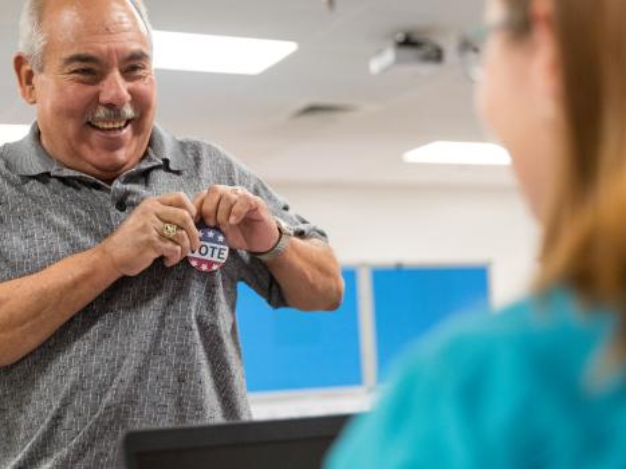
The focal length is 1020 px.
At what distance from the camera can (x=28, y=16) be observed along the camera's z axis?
1.61 meters

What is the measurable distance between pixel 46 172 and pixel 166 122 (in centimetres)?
459

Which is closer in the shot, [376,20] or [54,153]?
[54,153]

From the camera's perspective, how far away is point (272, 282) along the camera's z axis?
5.43ft

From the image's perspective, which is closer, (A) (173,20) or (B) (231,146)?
(A) (173,20)

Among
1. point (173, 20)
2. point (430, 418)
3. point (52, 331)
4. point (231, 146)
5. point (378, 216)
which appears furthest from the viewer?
point (378, 216)

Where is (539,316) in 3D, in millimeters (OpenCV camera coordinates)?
(101, 37, 458)

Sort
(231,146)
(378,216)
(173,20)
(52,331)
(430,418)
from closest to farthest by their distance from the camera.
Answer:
1. (430,418)
2. (52,331)
3. (173,20)
4. (231,146)
5. (378,216)

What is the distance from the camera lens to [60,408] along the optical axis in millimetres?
1388

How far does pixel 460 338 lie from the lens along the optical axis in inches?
18.3

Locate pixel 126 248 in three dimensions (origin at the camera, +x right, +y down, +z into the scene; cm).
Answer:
(-25, 2, 138)

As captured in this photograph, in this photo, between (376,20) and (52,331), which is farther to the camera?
(376,20)

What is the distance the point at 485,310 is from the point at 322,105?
207 inches

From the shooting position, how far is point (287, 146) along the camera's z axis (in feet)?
22.7

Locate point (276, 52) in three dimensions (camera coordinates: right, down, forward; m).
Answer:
(-0.16, -0.82, 4.59)

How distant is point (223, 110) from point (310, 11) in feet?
6.02

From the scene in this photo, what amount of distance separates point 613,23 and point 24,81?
4.39 feet

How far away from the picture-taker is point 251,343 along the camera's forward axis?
750cm

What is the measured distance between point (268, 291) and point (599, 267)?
48.2 inches

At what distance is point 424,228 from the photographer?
9197mm

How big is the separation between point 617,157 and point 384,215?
855 centimetres

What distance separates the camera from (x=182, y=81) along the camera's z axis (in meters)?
5.03

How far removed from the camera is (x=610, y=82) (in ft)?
1.54
